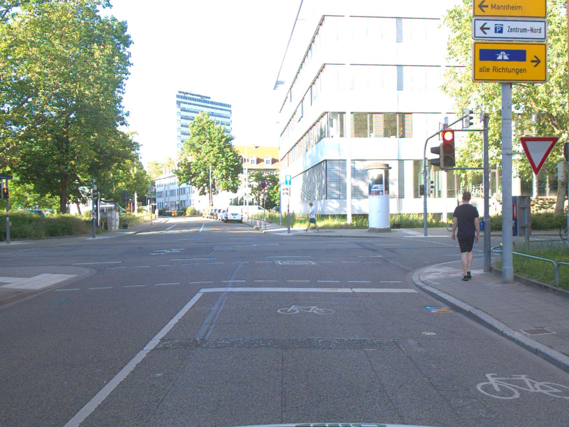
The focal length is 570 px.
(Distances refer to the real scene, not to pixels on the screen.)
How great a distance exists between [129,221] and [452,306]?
50218mm

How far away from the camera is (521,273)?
11484 millimetres

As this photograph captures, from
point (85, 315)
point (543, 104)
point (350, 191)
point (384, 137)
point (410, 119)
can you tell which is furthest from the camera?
point (384, 137)

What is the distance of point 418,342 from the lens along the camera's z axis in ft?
22.3

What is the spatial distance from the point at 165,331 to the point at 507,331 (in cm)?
452

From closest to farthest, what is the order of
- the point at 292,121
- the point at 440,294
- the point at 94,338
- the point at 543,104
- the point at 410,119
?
1. the point at 94,338
2. the point at 440,294
3. the point at 543,104
4. the point at 410,119
5. the point at 292,121

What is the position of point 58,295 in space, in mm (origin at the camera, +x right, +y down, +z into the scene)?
(-4505, 1563, 11673)

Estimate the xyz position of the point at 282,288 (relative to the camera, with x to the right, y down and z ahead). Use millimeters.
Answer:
(-28, 1418, 11491)

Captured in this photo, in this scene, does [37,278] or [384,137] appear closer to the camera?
[37,278]

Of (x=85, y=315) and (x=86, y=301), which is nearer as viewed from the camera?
(x=85, y=315)

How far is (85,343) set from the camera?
7218 millimetres

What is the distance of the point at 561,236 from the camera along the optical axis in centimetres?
1483

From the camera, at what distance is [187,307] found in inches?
364

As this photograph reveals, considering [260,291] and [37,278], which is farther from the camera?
[37,278]

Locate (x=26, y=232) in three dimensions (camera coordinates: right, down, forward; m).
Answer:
(-14.96, 1.02, 34.06)

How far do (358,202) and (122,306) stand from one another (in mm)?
38362

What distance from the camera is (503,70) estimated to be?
35.9 feet

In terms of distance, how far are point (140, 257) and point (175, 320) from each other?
12170 millimetres

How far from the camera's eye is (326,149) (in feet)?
154

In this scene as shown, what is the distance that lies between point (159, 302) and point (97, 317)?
1303 millimetres

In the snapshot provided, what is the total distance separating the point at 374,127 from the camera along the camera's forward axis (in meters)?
47.4

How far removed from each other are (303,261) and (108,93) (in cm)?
2082

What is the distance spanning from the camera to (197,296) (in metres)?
10.6
